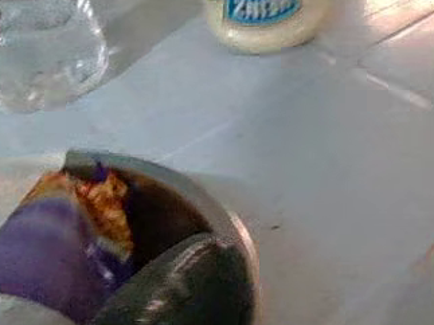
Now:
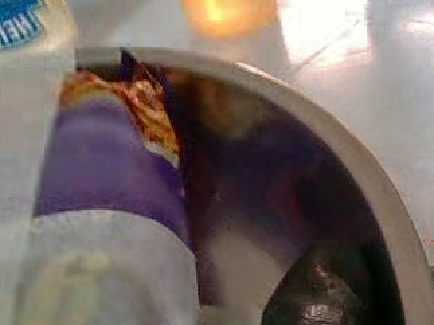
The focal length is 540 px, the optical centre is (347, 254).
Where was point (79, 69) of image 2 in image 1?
moved
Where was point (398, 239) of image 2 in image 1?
moved
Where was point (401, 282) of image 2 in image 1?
moved
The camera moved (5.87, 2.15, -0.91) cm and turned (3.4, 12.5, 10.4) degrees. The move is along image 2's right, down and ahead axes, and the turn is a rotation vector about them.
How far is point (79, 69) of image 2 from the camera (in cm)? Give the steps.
Same point in image 1: it moved, so can't triangulate
Estimated depth ~ 13.9 cm
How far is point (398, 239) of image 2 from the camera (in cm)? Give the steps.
Same point in image 1: it moved, so can't triangulate
Estimated depth ~ 9.0 cm
